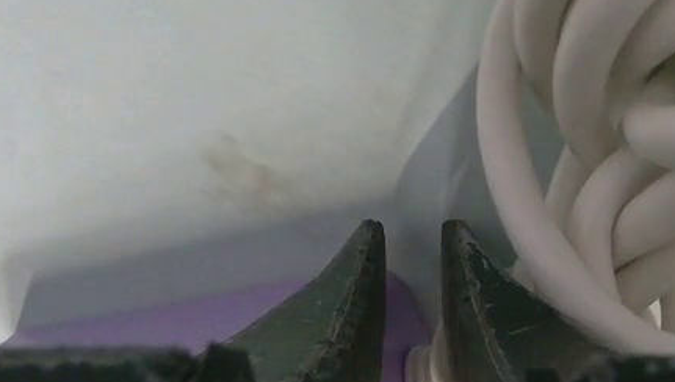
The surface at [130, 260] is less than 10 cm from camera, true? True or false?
false
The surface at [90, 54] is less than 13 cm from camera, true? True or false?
false
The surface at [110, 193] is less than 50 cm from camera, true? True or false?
true
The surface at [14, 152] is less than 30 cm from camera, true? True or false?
true
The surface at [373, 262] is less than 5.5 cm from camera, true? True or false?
false
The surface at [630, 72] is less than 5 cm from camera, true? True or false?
false
